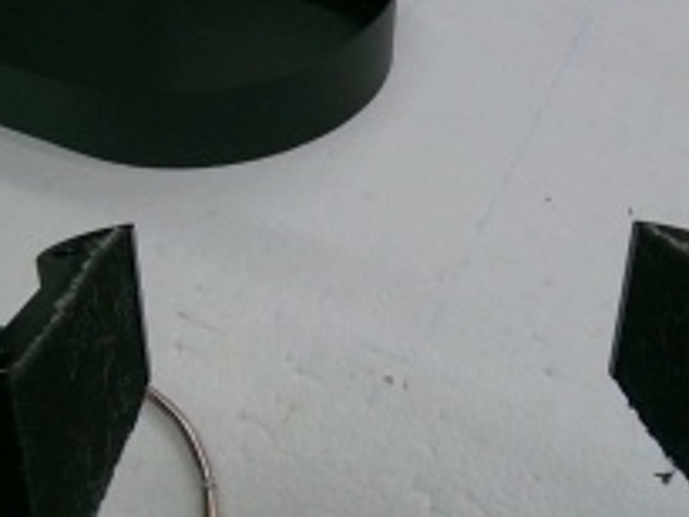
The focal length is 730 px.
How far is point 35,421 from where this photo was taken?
76mm

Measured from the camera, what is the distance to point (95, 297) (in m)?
0.10

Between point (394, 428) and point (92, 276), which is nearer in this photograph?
point (92, 276)

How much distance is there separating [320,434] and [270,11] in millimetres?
213

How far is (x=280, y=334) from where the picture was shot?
0.20 meters

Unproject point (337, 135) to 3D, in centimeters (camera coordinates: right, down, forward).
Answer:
(-0.3, -4.3, 26.3)

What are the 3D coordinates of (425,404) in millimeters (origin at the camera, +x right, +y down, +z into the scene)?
(20, 37, 183)

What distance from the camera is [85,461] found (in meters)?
0.09

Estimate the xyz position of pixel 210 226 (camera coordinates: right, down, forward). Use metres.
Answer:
(-0.042, -0.010, 0.230)

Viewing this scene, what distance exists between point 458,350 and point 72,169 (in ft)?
0.48

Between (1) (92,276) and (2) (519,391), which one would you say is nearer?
(1) (92,276)

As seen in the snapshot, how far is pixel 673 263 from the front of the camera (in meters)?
0.10

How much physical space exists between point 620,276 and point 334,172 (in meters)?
0.10

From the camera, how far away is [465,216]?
0.23 m

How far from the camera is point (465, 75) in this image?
0.29 m

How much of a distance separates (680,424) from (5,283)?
0.18 m

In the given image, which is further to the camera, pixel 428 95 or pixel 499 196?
pixel 428 95

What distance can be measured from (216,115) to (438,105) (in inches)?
3.42

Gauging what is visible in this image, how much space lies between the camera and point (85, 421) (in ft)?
0.29

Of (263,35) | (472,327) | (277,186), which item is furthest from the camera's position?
(263,35)

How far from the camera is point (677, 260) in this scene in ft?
0.32

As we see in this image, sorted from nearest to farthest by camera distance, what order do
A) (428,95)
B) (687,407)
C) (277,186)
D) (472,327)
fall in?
(687,407)
(472,327)
(277,186)
(428,95)
